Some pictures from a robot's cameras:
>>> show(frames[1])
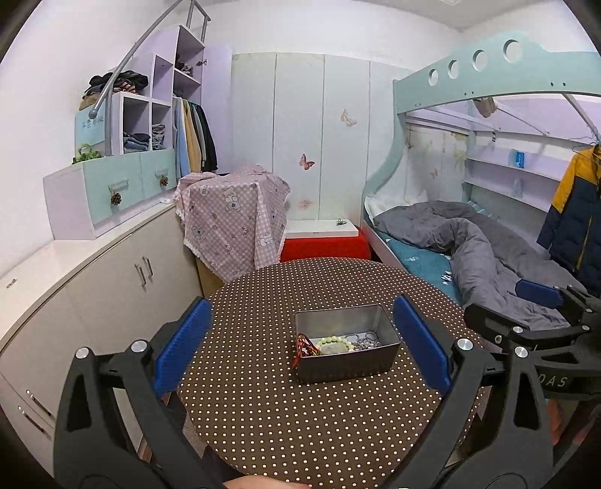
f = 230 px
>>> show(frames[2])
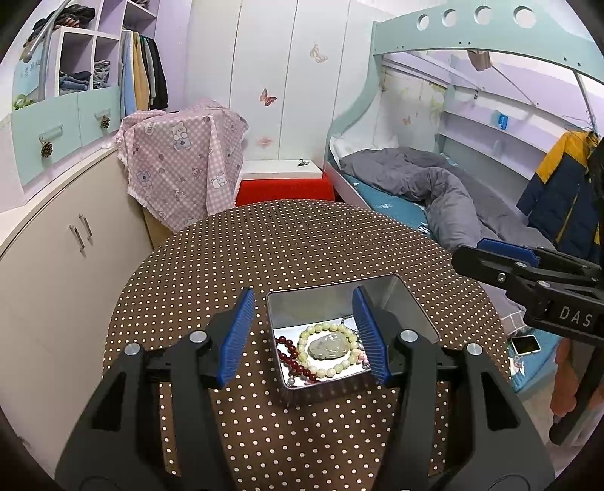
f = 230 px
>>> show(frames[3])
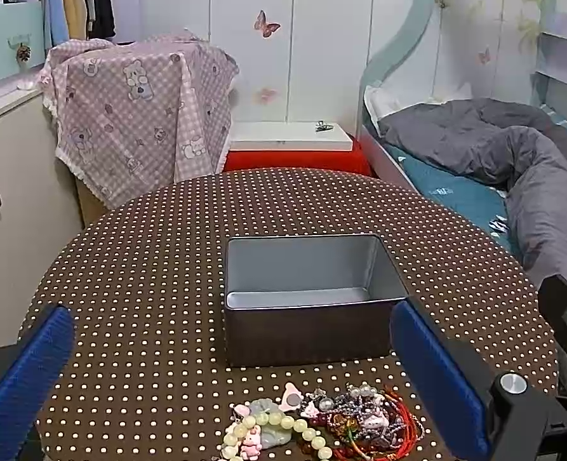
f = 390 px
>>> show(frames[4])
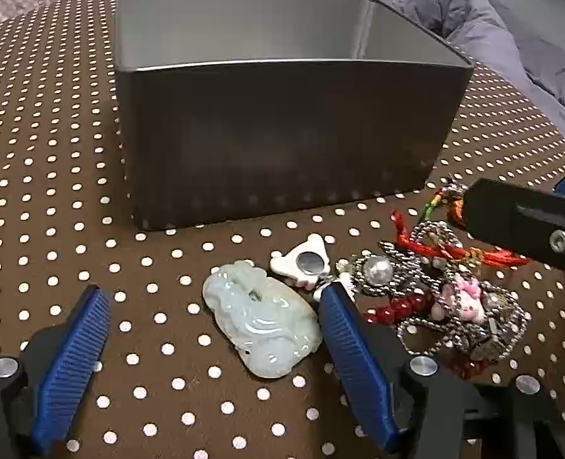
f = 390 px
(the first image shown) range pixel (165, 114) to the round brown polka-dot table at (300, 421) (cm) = 151.8
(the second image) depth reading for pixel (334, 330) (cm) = 24.2
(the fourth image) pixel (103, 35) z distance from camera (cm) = 25.8
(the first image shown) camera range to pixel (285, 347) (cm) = 35.0
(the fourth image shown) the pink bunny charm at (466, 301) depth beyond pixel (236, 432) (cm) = 3.0
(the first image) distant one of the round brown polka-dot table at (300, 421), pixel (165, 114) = pixel (165, 114)
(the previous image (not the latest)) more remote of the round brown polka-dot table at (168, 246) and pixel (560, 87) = pixel (560, 87)
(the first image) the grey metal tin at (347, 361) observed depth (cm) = 26.6
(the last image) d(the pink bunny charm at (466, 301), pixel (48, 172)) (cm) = 18.4
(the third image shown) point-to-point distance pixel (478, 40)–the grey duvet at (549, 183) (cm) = 127.8
